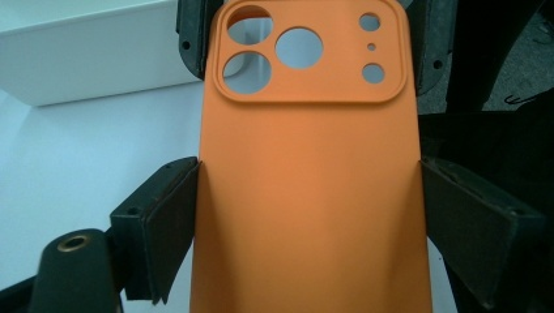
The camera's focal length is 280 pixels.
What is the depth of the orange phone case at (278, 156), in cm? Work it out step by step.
Actual span ~ 6.8 cm
Edge pixels: (200, 156), (418, 156)
Span in the image = 418 - 200 = 218 px
Distance = focal length * actual span / span in the image = 280 * 6.8 / 218 = 8.7 cm
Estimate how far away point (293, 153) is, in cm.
9.7
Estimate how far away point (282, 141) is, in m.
0.098
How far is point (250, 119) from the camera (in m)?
0.100
